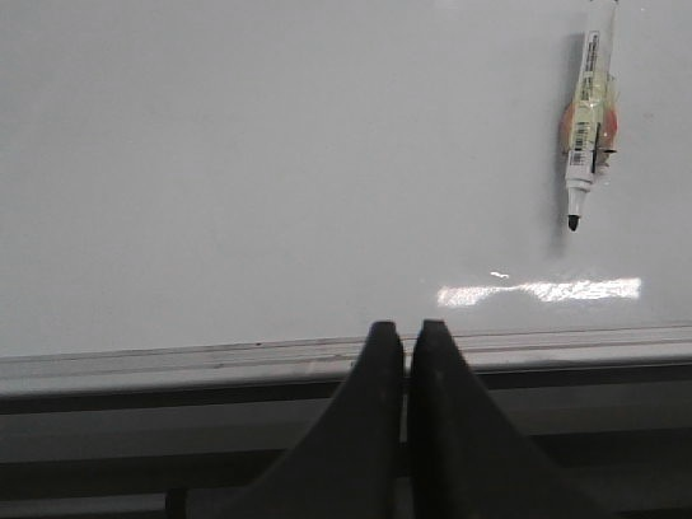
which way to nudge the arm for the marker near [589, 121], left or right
right
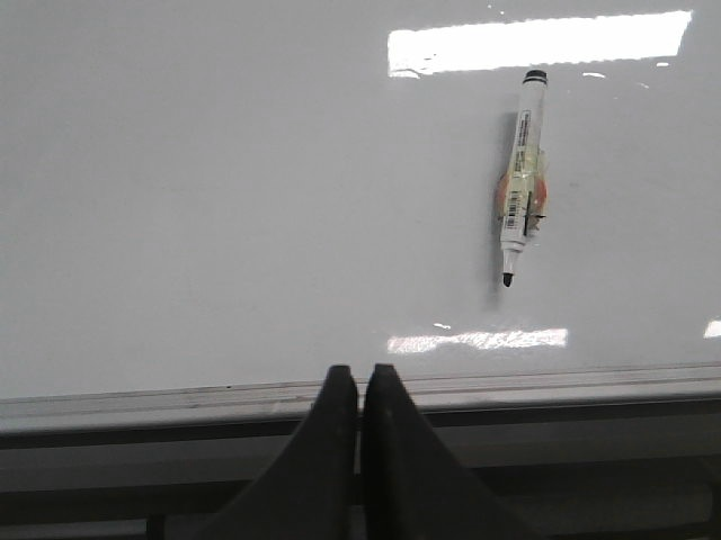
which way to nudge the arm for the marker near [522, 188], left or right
right
